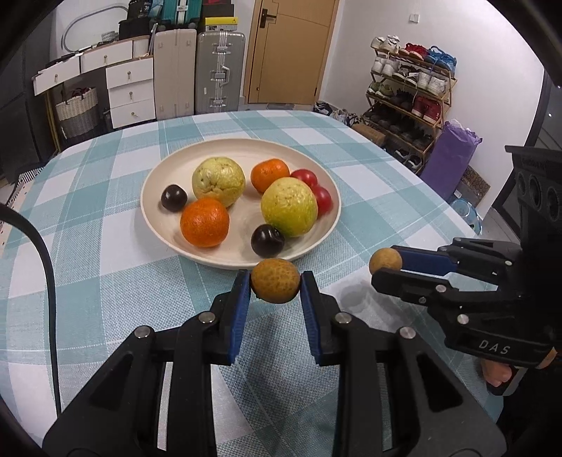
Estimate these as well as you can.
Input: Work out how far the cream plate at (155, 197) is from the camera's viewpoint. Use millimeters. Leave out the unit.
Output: 191
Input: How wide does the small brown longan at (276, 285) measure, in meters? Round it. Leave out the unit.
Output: 0.03
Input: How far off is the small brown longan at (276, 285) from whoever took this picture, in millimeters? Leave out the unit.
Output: 112
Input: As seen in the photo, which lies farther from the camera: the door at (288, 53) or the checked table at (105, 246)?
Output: door
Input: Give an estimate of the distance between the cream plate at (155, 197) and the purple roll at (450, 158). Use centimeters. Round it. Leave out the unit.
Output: 158
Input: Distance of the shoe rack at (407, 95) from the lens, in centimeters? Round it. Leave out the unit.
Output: 123
